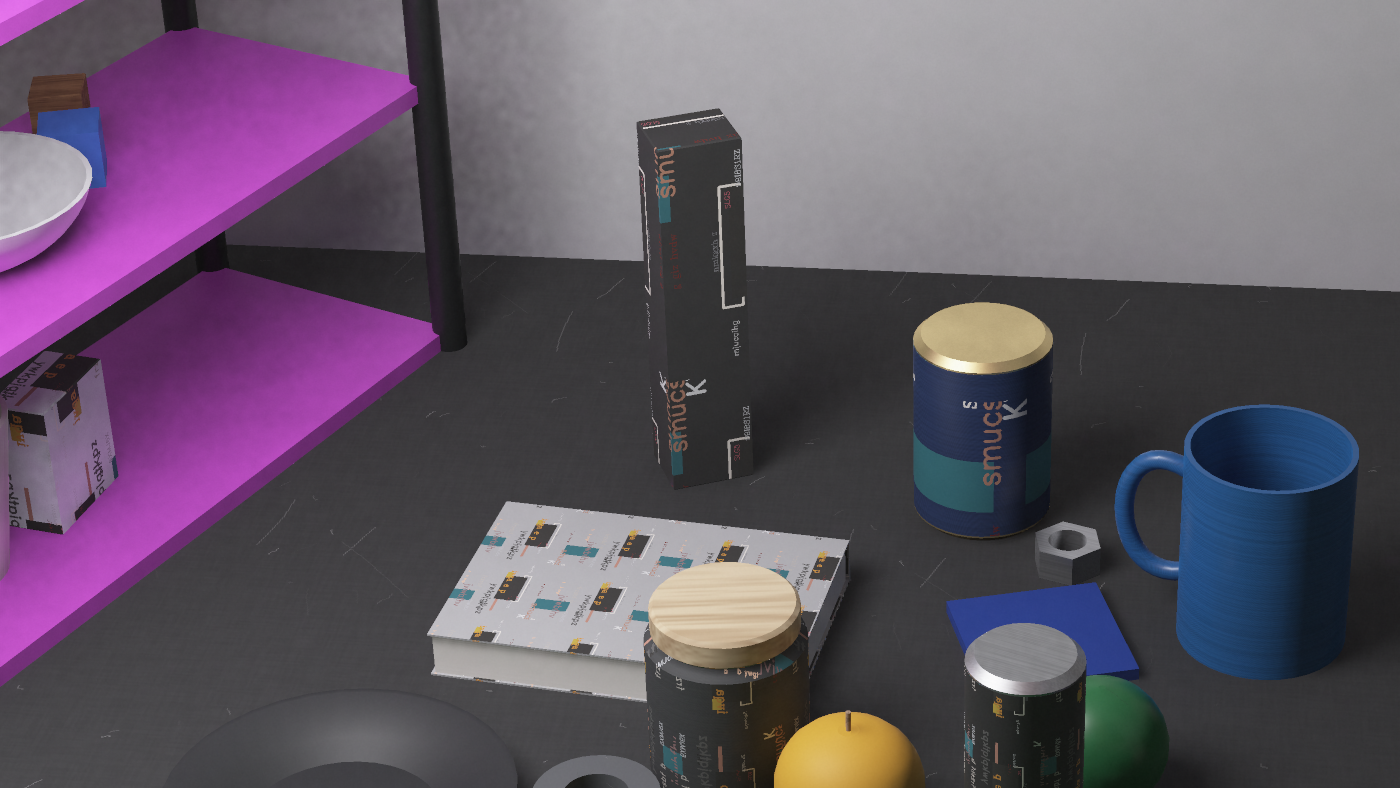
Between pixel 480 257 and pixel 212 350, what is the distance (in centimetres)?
20.0

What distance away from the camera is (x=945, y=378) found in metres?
1.656

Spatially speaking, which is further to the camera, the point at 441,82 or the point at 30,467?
the point at 441,82

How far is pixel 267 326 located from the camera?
1.920 meters

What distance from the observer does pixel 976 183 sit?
198.1 cm

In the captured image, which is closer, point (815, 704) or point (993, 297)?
point (815, 704)

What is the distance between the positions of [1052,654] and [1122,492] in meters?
0.248

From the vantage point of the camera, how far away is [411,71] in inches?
71.53

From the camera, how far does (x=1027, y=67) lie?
1936 mm

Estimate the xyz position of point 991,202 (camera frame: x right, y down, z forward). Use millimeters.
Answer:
(183, -120, 1986)

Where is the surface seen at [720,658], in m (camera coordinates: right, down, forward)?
(0.009, 0.122, 1.457)

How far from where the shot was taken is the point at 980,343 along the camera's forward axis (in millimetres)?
1666

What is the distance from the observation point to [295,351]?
1.891m

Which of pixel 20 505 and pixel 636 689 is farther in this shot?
pixel 20 505

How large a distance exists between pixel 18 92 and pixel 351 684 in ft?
2.046

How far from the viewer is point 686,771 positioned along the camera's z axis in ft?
4.898

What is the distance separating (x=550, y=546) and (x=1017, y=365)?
263 mm
